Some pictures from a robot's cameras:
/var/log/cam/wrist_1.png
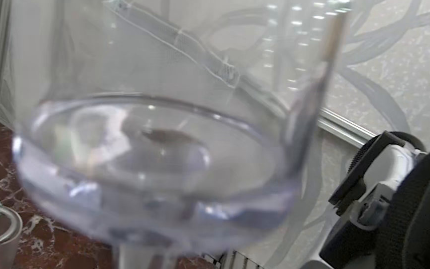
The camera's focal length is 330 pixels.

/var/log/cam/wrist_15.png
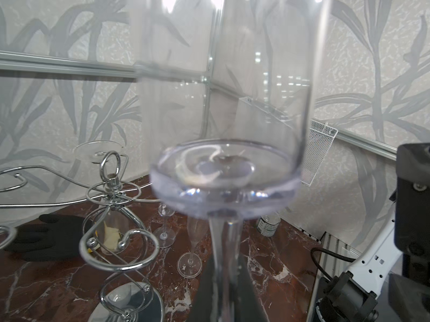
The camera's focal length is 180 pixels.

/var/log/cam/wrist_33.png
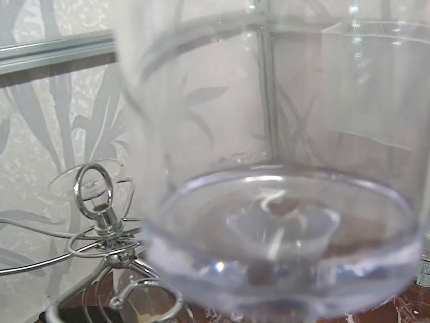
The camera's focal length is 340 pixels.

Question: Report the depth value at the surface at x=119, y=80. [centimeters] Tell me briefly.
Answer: Depth: 71.3 cm.

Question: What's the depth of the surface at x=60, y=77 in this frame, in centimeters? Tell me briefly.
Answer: 64.8 cm.

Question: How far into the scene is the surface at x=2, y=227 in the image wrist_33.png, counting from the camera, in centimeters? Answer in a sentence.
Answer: It's 63.2 cm away.

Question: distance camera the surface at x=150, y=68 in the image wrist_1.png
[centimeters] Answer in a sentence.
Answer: It's about 10.1 cm away.

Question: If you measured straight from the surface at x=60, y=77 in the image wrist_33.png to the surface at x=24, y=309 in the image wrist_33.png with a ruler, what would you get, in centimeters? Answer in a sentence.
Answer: That's roughly 39.2 cm.

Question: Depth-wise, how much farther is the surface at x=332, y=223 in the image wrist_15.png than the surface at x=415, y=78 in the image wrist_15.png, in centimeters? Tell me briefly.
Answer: Around 23.1 cm, I think.

